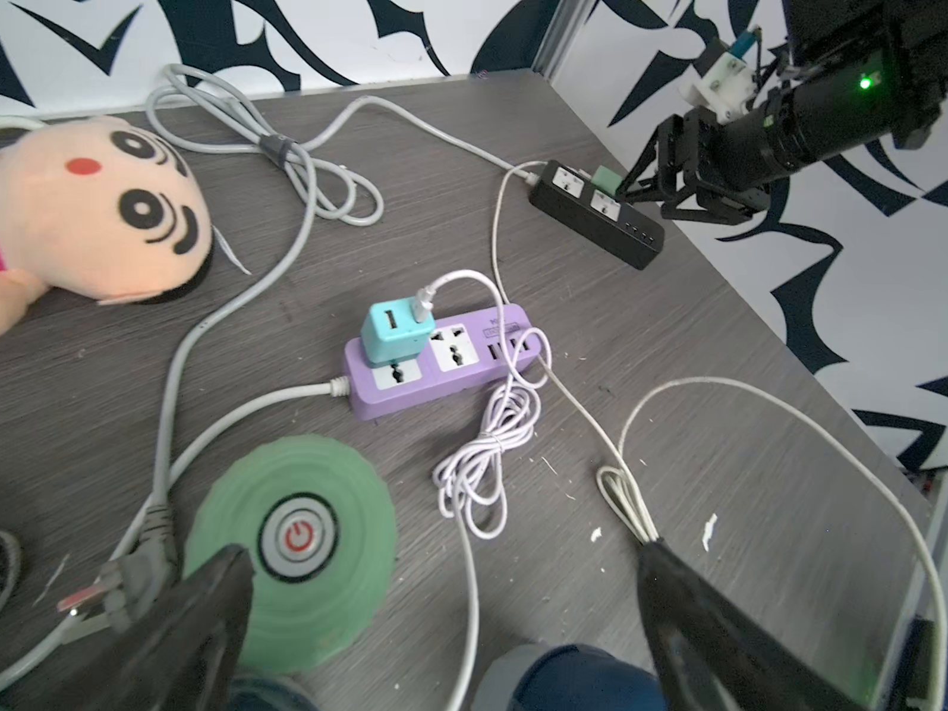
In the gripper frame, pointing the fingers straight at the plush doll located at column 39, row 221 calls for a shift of 204 mm left and 48 mm up.
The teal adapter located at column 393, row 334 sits 163 mm from the gripper's fingertips.
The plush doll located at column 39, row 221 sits 255 mm from the gripper's fingertips.
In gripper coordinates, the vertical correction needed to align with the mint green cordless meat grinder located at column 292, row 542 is 39 mm down.
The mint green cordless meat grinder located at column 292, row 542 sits 75 mm from the gripper's fingertips.
